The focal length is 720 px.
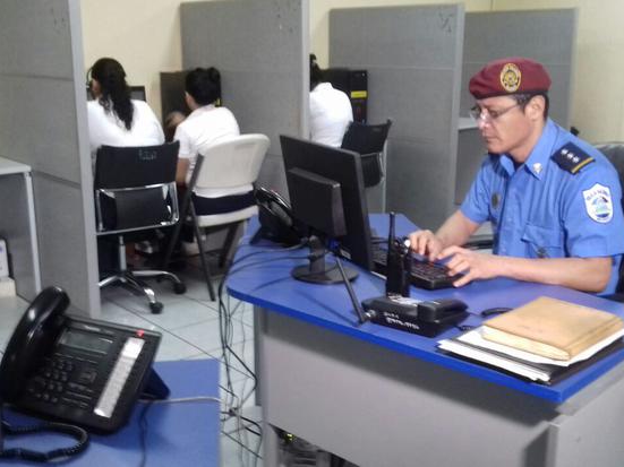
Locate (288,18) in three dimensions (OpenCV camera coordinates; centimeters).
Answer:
(-12, -110, 370)

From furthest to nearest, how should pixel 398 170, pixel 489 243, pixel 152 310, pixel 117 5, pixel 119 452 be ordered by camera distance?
pixel 398 170
pixel 117 5
pixel 152 310
pixel 489 243
pixel 119 452

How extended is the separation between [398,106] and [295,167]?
3409 millimetres

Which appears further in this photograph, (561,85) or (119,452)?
(561,85)

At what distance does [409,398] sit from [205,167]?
89.3 inches

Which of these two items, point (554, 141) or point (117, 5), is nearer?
point (554, 141)

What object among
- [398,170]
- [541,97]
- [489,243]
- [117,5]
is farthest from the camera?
[398,170]

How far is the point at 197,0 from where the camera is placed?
455cm

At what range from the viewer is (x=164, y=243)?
4119 mm

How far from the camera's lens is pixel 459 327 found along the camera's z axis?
151cm

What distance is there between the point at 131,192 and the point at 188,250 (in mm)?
1086

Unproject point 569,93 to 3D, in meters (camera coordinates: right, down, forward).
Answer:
(2.02, -1.10, 5.67)

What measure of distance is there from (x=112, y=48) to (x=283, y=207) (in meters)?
2.79

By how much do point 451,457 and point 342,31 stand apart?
4.31m

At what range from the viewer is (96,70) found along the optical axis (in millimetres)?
3690

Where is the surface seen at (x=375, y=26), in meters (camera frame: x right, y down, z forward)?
(0.45, -1.47, 5.14)

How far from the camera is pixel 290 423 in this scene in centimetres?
188

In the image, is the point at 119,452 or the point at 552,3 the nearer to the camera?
the point at 119,452

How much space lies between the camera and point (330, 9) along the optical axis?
545 centimetres

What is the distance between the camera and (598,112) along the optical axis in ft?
20.2

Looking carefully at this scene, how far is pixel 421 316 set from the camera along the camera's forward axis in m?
1.47

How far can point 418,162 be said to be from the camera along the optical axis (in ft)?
16.4

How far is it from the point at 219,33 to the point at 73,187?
4.91 ft
